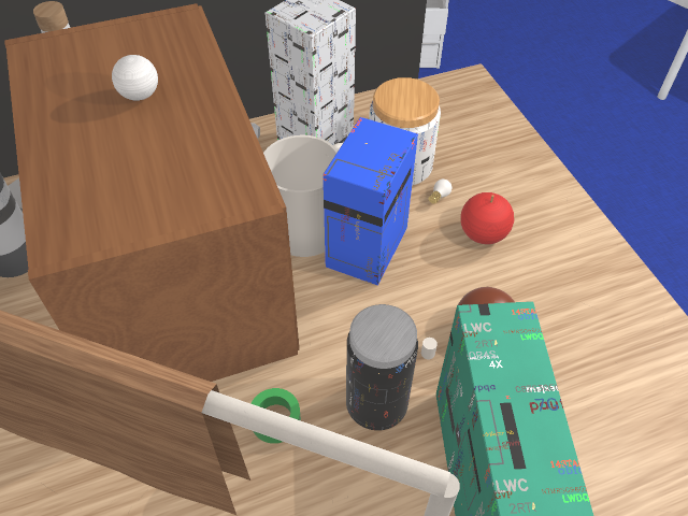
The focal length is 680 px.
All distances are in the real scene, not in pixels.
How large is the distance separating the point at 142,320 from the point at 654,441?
1.626ft

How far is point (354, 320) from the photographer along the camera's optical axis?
58.2 centimetres

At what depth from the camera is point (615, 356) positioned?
2.357 feet

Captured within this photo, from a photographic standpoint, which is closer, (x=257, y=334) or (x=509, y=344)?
(x=509, y=344)

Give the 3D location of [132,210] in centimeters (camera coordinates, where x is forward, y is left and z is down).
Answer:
(54.2, 16.8, -3.8)

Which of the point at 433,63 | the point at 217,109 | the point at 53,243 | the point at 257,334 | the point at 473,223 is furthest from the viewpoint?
the point at 433,63

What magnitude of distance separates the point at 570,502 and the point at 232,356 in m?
0.35

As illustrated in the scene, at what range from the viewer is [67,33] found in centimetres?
68.9

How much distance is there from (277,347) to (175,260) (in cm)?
19.0

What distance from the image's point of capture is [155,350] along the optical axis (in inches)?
24.52

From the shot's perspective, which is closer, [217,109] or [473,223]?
[217,109]

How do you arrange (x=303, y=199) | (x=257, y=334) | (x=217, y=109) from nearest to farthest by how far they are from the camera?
1. (x=217, y=109)
2. (x=257, y=334)
3. (x=303, y=199)

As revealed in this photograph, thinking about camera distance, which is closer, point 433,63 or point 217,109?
point 217,109

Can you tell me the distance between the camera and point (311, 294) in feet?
2.51

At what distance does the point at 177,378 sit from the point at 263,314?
331 millimetres

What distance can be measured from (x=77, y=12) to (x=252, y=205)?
607 millimetres

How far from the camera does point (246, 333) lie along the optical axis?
0.65 meters

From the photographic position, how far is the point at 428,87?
81.5cm

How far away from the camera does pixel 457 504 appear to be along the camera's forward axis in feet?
1.98

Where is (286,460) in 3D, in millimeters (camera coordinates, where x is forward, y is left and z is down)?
(647, 55, 193)

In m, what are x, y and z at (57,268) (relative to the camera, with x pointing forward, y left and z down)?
(0.506, 0.213, 0.008)

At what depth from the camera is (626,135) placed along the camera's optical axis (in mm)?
2207

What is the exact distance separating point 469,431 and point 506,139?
50.3cm
